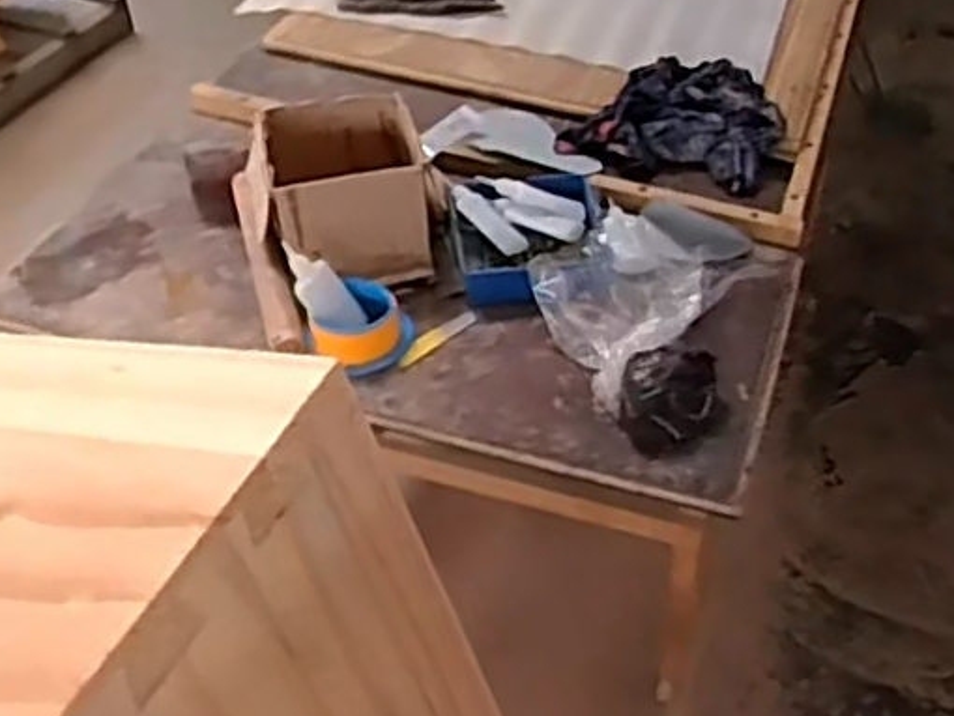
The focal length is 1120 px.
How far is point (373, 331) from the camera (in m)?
0.96
